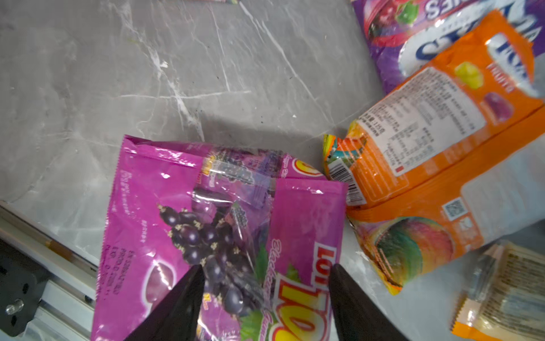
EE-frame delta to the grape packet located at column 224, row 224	left: 25 millimeters, up: 1 millimeter and forward: 31 millimeters
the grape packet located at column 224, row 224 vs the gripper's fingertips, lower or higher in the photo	higher
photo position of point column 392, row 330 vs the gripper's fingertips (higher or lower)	lower
